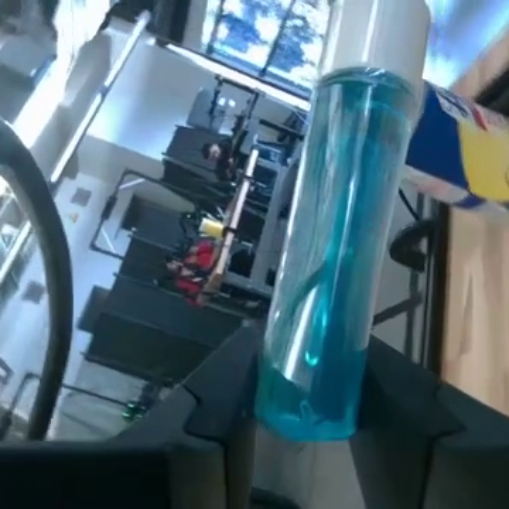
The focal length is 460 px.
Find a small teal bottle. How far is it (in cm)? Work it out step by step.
Position in the image: (365, 101)
Edges: (293, 207), (387, 226)
Size in pixels = √((387 - 293)² + (226 - 207)²) = 96 px
Physical size ≈ 1.7 cm
Distance = focal length × physical size / size in pixels = 460 × 1.7 / 96 = 8.1 cm
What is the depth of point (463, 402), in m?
0.068
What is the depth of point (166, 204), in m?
4.145
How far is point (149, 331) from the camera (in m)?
3.905
